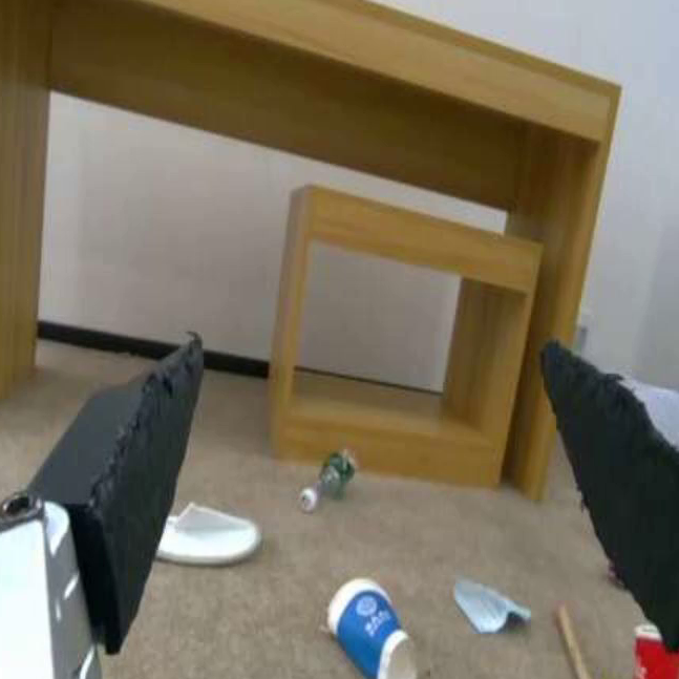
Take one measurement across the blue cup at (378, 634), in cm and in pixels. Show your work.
Real size ≈ 7.6 cm
Edge pixels: (348, 655), (399, 622)
Size in pixels = √((399 − 348)² + (655 − 622)²) = 61 px
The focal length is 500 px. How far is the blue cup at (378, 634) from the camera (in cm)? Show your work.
Distance from the camera = focal length × real size ÷ size in pixels = 500 × 7.6 ÷ 61 = 62.3 cm
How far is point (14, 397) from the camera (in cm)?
118.4
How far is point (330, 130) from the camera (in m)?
1.394
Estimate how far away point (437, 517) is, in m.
1.096
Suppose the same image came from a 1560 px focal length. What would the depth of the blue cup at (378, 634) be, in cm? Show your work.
Distance from the camera = focal length × real size ÷ size in pixels = 1560 × 7.6 ÷ 61 = 194.4 cm
